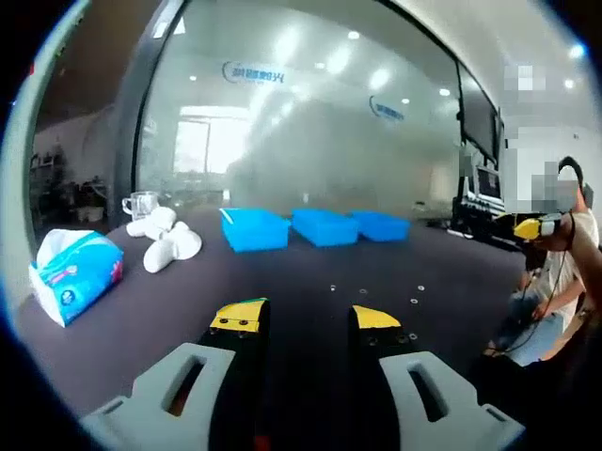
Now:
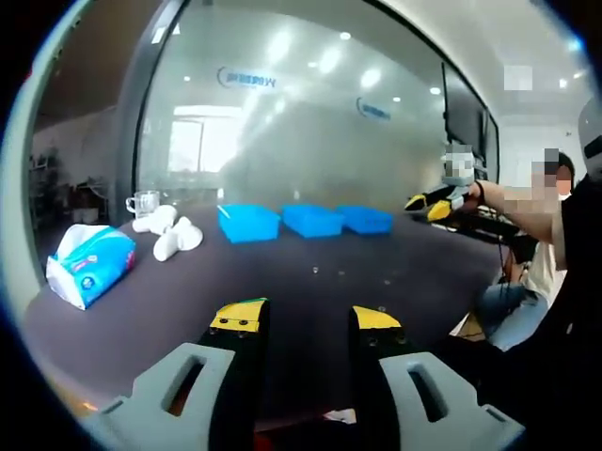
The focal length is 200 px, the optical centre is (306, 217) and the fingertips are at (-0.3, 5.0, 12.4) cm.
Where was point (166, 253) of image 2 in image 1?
[158, 263]
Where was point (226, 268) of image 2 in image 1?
[226, 283]
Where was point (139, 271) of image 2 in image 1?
[128, 283]
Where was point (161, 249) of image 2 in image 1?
[152, 259]
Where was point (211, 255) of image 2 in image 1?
[211, 265]
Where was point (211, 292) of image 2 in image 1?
[210, 306]
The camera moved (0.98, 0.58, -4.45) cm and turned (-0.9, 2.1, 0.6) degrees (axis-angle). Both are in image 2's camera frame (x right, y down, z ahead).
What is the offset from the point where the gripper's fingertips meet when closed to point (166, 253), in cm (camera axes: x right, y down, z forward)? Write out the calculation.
Match in image 1: (158, 263)
Lens distortion: too large to triangulate
Estimated depth ≈ 26.1 cm
Right of the camera ≈ -22.7 cm
Down from the camera ≈ 5.7 cm
Offset = (right, down, depth) - fingertips = (-22.7, 5.7, 26.1) - (-0.3, 5.0, 12.4) = (-22.4, 0.7, 13.7) cm
Would closing now pinch that exact spot? no
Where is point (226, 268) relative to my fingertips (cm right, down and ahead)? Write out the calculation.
Match in image 1: (226, 283)
Lens distortion: too large to triangulate
Estimated depth ≈ 28.3 cm
Right of the camera ≈ -12.4 cm
Down from the camera ≈ 7.8 cm
Offset = (right, down, depth) - fingertips = (-12.4, 7.8, 28.3) - (-0.3, 5.0, 12.4) = (-12.1, 2.8, 15.9) cm
Would closing now pinch that exact spot? no
